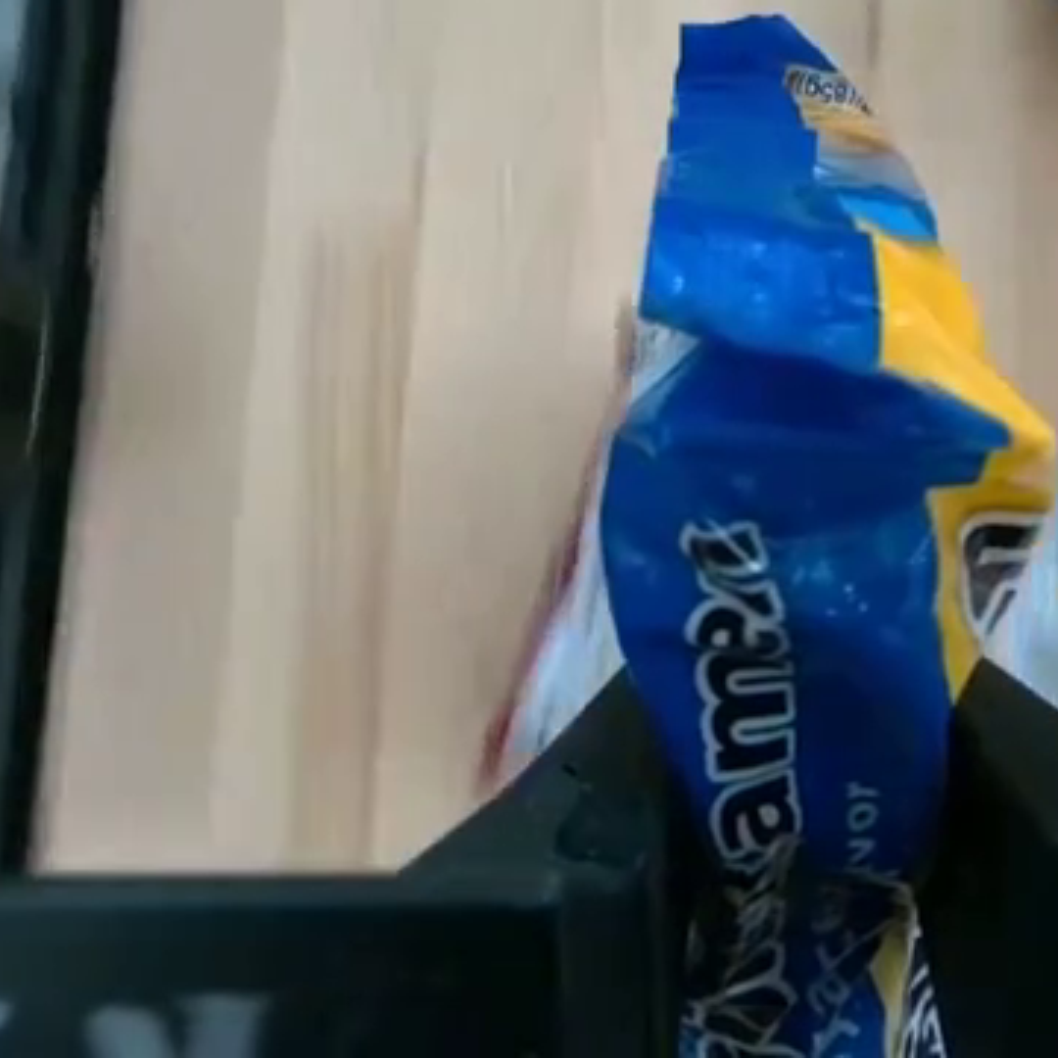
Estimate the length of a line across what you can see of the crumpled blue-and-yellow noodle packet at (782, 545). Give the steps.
True span ≈ 3.3 cm
Edges: (602, 513), (1016, 587)
Span in the image = sqrt((1016 - 602)^2 + (587 - 513)^2) = 421 px
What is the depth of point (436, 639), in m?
0.279
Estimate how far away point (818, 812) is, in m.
0.074
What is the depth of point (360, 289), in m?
0.286
